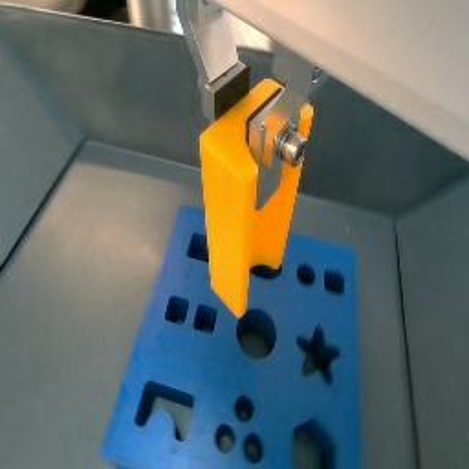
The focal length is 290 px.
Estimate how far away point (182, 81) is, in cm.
40.8
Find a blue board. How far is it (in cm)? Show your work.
Location: (275, 387)
Edges: (138, 338), (356, 338)
Apparent size = 356 - 138 = 218 px
Actual size ~ 23.3 cm
Depth = focal length * actual size / apparent size = 290 * 23.3 / 218 = 31.0 cm
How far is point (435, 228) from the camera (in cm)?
36.7
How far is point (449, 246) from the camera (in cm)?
33.9
